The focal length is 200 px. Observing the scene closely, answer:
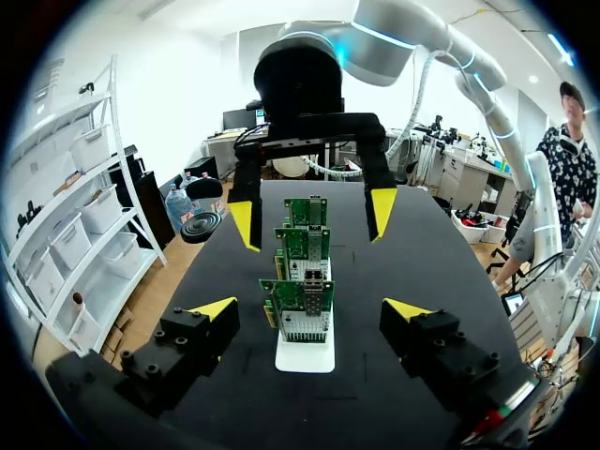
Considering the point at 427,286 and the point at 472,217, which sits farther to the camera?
the point at 472,217

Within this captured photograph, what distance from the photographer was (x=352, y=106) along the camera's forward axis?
2.40m

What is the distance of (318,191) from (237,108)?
9.766 ft

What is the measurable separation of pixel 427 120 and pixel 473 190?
1526mm

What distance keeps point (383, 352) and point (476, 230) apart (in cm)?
189.6

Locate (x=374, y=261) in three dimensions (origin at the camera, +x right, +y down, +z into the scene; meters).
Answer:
(0.135, 0.066, 0.388)

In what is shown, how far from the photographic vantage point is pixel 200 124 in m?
2.19

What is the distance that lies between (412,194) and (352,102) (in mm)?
2436

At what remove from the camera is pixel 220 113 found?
2592 mm

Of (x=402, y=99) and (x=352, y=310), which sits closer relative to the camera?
(x=352, y=310)

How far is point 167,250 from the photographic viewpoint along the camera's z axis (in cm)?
151.7

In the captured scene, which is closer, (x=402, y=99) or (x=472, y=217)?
(x=472, y=217)

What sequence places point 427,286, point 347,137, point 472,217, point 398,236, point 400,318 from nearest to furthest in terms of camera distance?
point 400,318 < point 347,137 < point 427,286 < point 398,236 < point 472,217

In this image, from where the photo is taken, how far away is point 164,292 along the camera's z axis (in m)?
1.13

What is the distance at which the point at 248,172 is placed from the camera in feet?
0.52

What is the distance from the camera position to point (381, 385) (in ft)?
0.62

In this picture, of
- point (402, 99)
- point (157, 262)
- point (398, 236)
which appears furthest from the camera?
point (402, 99)

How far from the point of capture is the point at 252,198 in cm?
14.9

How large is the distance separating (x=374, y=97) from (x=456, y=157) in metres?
1.53

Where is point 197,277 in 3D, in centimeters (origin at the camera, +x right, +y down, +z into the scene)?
(-22.7, 9.9, 34.6)

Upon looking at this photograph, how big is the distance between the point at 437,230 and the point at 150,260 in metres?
1.77

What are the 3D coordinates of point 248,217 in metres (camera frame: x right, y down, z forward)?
(-0.046, -0.009, 0.145)

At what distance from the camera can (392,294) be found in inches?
12.42
